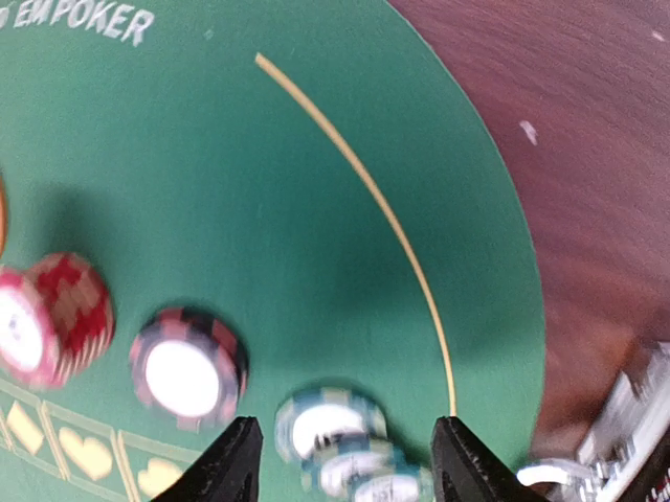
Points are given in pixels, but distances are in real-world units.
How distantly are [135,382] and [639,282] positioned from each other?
0.646 ft

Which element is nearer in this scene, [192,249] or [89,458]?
[192,249]

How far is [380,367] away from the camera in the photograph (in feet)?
0.363

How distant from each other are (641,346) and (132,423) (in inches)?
8.77

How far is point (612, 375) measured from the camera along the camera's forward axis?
11.9cm

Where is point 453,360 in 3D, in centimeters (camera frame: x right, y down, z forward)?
(3.8, 3.7, 11.1)

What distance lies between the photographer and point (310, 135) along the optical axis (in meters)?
0.094

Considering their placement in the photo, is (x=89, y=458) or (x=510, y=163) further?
(x=89, y=458)

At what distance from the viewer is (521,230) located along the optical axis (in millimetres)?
102

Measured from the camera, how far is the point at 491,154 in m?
0.096

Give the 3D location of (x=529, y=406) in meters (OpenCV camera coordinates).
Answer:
(0.075, 0.062, 0.117)

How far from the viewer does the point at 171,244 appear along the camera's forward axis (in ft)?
0.328

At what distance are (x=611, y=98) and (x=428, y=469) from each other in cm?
15.8

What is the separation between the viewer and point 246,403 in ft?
0.371

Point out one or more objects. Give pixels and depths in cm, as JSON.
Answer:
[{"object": "case", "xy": [628, 419], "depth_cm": 10.2}, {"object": "green-white chips", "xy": [335, 433], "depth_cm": 11.3}]

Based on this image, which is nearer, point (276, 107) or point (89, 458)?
point (276, 107)

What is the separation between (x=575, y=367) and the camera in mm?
117

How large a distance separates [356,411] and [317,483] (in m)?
0.038
